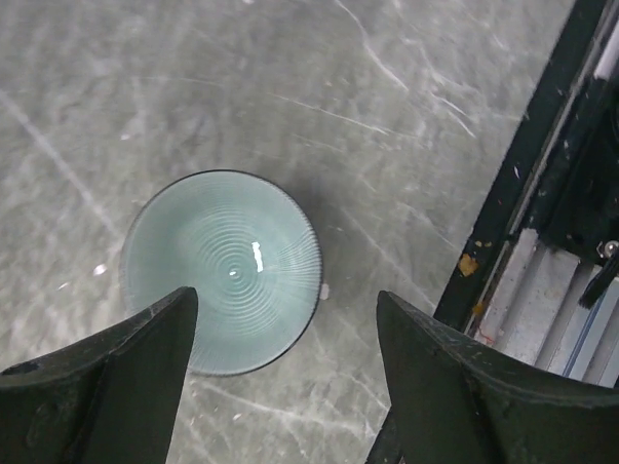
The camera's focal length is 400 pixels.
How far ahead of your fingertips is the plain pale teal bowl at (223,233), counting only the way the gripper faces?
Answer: That'd be 4.0 in.
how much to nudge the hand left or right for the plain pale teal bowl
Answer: For the plain pale teal bowl: 1.9 in to the left.
